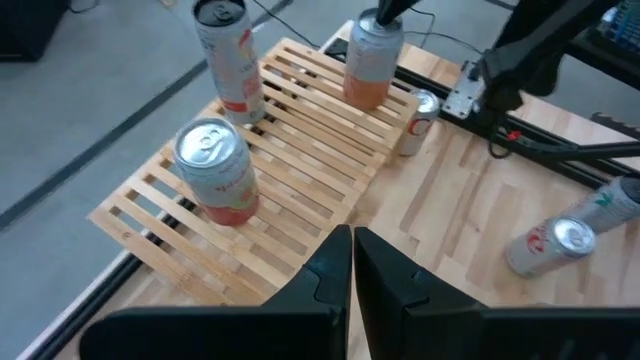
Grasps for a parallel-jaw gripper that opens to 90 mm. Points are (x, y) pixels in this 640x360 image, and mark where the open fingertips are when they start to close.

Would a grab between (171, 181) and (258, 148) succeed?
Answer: Yes

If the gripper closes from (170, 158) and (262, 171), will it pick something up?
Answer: Yes

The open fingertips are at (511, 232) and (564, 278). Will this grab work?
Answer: No

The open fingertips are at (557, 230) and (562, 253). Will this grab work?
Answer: No

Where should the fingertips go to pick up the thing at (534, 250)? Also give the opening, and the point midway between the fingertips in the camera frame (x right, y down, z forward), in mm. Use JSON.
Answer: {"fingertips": [[536, 216], [579, 269]], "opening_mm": 86, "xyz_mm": [335, 84, 459]}

